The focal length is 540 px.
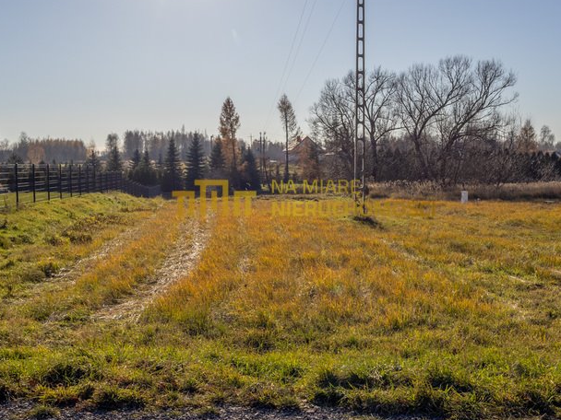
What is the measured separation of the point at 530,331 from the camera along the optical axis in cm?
677

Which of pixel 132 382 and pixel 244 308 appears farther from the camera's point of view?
pixel 244 308

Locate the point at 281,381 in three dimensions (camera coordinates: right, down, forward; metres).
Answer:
(0.02, 1.63, 5.13)

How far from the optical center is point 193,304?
805cm

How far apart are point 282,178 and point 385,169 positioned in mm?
22615

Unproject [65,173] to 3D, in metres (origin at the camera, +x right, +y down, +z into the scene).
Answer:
(-11.20, -1.93, 28.64)

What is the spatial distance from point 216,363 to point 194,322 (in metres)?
1.64

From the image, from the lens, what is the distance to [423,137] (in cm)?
5602

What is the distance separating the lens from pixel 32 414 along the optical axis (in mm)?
4541

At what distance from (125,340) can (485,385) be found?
4143mm

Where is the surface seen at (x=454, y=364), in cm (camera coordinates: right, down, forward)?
(176, 156, 540)

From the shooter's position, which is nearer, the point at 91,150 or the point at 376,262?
the point at 376,262

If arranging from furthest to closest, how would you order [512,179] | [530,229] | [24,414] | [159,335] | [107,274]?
1. [512,179]
2. [530,229]
3. [107,274]
4. [159,335]
5. [24,414]

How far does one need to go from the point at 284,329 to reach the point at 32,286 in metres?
5.73

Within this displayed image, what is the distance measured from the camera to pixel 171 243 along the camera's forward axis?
1545 centimetres

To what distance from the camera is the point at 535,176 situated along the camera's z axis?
56172 mm

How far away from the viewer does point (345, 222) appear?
2036 centimetres

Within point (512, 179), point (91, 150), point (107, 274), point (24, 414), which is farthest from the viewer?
point (91, 150)

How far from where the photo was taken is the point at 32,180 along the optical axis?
23398 millimetres

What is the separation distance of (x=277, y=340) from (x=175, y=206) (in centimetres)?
2652

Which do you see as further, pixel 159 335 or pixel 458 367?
pixel 159 335

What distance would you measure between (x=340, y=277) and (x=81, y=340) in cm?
466

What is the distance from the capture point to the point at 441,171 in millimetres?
53487
